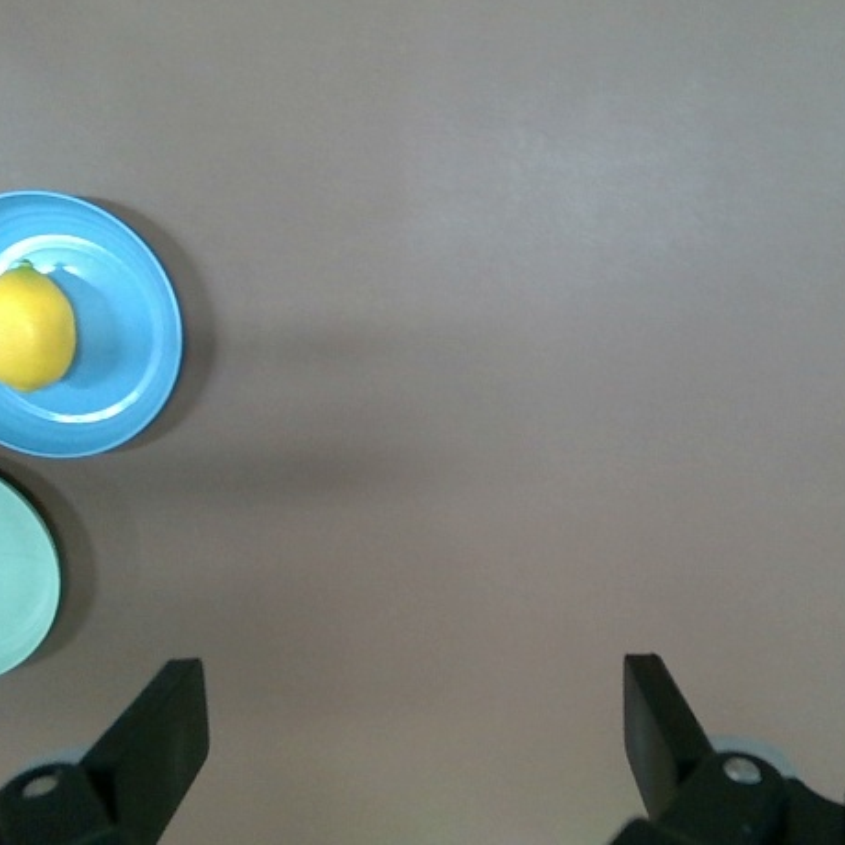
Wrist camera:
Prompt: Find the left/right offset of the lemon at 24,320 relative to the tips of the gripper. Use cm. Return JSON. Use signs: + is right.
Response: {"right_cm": -28.7}

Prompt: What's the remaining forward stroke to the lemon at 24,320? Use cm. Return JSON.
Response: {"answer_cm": 33.4}

